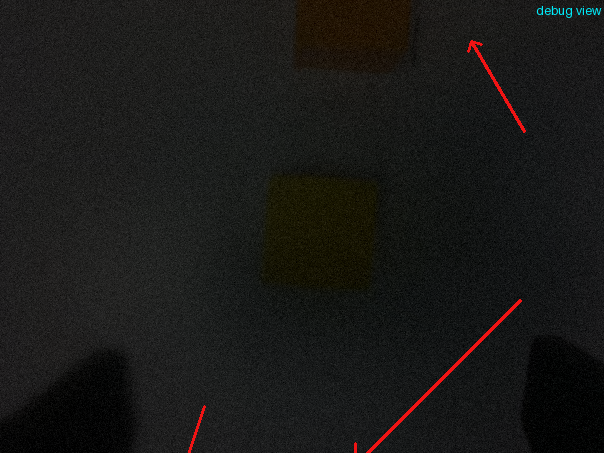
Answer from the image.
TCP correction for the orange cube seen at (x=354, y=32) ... Right by 1 centimetre / up by 6 centimetres
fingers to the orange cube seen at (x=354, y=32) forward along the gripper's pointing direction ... 11 centimetres
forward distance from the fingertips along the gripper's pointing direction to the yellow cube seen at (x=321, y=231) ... 9 centimetres
